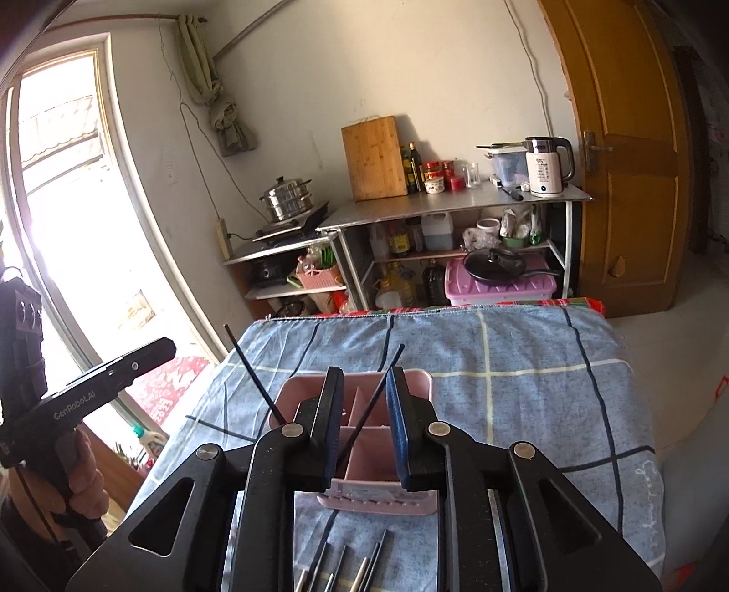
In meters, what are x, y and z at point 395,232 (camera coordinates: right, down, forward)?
(0.178, -0.400, 1.482)

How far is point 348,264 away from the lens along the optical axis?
4.336 ft

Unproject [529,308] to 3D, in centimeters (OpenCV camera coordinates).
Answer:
(29.9, 0.5, 44.1)

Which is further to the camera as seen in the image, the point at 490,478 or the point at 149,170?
the point at 149,170

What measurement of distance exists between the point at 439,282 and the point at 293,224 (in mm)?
862

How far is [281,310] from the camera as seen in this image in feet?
5.741

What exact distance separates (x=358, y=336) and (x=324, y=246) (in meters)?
0.919

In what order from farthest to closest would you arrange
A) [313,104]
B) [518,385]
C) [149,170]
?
[313,104] > [149,170] > [518,385]

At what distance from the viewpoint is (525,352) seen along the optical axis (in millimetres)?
377

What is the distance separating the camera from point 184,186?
118.6 cm

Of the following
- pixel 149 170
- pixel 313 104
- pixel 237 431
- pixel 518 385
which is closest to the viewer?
pixel 518 385

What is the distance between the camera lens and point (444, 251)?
1.440 m

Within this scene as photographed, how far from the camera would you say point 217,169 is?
136.3 cm

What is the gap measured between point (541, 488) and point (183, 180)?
1675mm

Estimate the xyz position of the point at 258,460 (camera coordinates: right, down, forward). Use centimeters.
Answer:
(-2.8, 4.1, 6.3)

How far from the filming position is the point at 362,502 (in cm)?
24.9

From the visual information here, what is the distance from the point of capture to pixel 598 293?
108.4 centimetres

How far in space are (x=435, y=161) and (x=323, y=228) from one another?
710mm

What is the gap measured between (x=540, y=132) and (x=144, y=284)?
4.480 meters

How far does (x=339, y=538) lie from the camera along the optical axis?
0.233 m

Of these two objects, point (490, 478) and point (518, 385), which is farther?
point (518, 385)

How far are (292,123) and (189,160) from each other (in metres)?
0.643

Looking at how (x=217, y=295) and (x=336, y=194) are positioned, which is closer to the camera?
(x=217, y=295)
